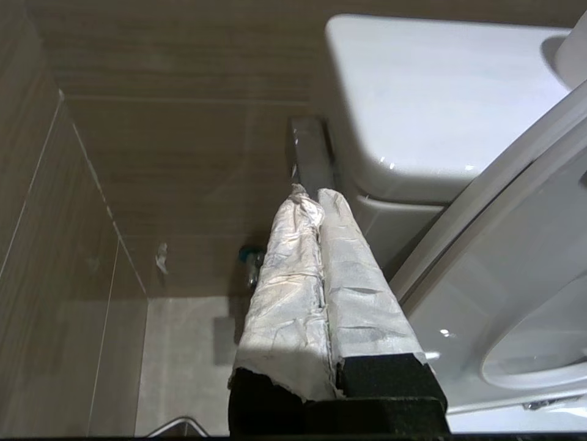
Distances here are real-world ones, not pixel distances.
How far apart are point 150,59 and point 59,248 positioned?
256 millimetres

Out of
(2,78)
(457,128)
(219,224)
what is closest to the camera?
(457,128)

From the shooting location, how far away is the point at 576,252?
227mm

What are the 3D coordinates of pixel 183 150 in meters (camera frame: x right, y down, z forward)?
(-0.156, -0.098, 0.552)

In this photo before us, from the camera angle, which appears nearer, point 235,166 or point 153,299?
point 235,166

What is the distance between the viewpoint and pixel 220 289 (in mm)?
893

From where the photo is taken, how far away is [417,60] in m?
0.29

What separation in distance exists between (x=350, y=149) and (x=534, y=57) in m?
0.17

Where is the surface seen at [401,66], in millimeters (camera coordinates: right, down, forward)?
(76, -109, 285)

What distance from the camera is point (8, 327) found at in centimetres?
35.8

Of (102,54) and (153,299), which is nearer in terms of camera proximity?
(102,54)

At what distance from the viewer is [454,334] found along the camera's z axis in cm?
30.4

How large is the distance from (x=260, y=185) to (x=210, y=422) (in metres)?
0.53

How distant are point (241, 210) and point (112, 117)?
254 millimetres

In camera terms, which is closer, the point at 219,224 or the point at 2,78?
the point at 2,78

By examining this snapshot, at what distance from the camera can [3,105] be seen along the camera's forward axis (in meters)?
0.36

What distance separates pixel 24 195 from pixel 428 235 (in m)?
0.39

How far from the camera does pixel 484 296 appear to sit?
0.869 ft

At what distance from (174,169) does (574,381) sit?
53.6cm

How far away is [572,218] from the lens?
0.21m

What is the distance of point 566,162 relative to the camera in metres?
0.18

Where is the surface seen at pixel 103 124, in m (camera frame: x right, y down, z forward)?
(-0.244, -0.124, 0.498)

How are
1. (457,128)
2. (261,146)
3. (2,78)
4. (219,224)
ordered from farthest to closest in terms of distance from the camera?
1. (219,224)
2. (261,146)
3. (2,78)
4. (457,128)
